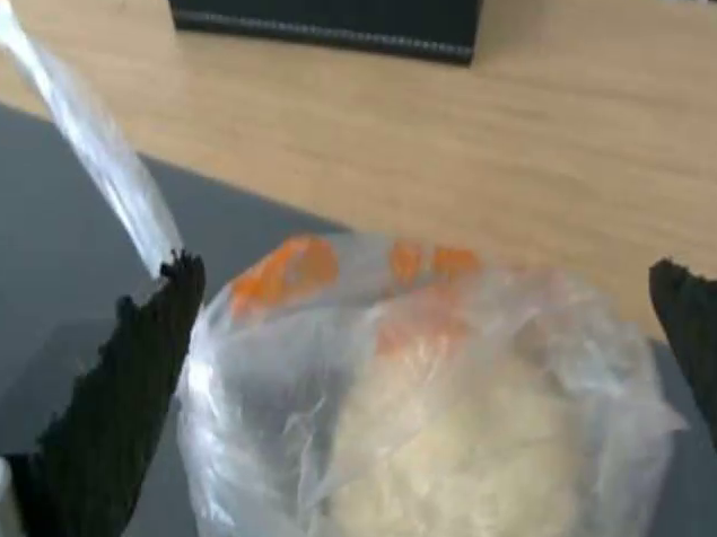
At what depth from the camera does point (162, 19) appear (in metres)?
0.371

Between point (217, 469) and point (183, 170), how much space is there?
6.88 inches

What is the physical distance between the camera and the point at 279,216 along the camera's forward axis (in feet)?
0.851

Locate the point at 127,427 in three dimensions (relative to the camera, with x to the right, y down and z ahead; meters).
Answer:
(-0.039, 0.020, 0.094)

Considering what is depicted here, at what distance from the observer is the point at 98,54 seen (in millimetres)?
349

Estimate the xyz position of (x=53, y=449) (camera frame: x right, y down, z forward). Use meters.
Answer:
(-0.041, 0.018, 0.076)

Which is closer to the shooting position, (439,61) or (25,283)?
(25,283)

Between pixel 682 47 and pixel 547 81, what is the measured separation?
0.303 ft

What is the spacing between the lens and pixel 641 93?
0.304 metres

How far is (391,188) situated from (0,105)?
0.226 m

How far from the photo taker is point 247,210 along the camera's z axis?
0.263 metres

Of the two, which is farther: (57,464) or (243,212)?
(243,212)

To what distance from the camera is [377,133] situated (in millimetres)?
294

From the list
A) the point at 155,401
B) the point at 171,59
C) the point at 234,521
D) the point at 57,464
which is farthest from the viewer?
the point at 171,59

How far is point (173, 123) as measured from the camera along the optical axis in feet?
1.005

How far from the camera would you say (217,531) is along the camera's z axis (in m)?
0.130

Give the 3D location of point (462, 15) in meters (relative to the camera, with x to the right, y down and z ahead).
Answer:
(0.061, -0.112, 0.325)

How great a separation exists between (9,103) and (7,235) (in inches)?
3.62

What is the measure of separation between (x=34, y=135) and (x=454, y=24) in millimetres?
237

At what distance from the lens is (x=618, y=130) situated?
0.287m

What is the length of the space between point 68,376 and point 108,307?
0.160 meters

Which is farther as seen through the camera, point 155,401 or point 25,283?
point 25,283

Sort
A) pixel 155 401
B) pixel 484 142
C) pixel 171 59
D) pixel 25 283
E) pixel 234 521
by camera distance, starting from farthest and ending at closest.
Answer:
1. pixel 171 59
2. pixel 484 142
3. pixel 25 283
4. pixel 234 521
5. pixel 155 401
